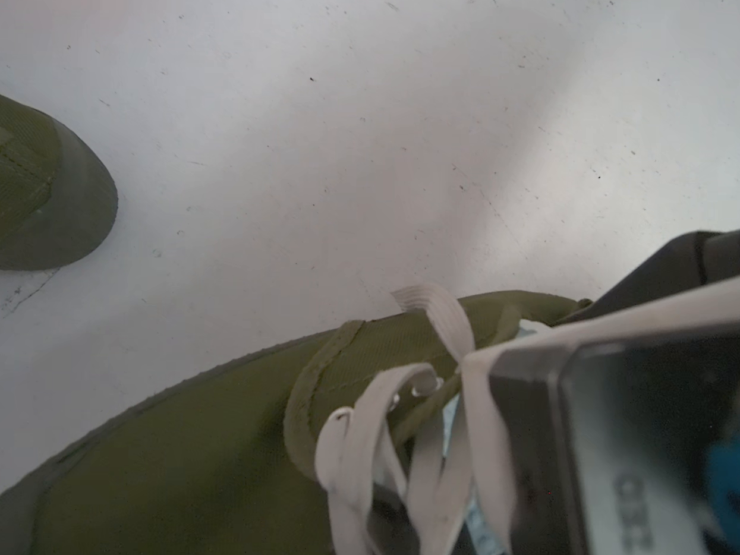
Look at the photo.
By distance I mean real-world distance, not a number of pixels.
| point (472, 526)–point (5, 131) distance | 20 centimeters |
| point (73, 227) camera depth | 19 centimeters |
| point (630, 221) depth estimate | 28 centimeters |
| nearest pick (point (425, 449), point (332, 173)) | point (425, 449) |
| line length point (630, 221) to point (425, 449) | 27 centimeters |
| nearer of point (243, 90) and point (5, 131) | point (5, 131) |
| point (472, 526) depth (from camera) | 8 centimeters |
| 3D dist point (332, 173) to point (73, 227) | 13 centimeters |
